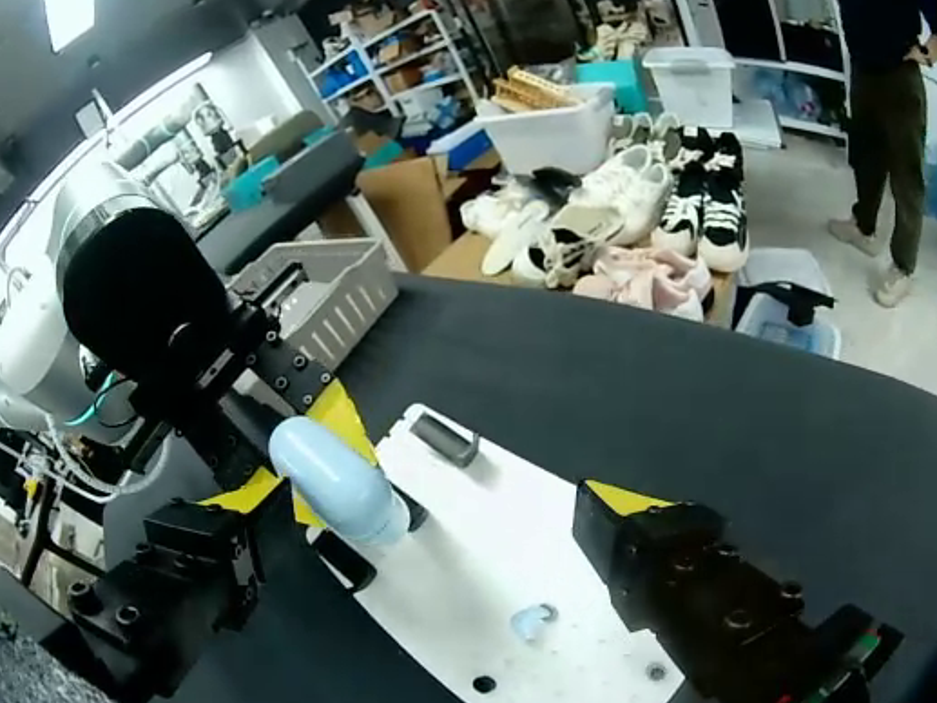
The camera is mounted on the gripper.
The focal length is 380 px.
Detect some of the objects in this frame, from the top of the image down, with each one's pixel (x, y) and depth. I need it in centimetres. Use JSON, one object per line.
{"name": "cardboard box", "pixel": [403, 78], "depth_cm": 317.6}
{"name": "white plastic bin", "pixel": [695, 84], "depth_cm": 74.8}
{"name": "teal plastic bin", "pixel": [629, 95], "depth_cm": 92.3}
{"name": "white plastic bin", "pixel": [575, 140], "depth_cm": 92.2}
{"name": "white sneaker", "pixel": [644, 198], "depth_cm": 70.3}
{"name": "black sneaker", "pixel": [678, 229], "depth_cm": 61.8}
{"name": "black sneaker", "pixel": [724, 241], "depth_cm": 54.2}
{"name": "white sneaker", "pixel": [566, 245], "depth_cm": 67.8}
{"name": "gray plastic crate", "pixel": [348, 285], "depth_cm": 43.2}
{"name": "light blue plastic piece", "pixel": [348, 493], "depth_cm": 11.2}
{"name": "light blue plastic piece", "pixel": [528, 624], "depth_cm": 15.8}

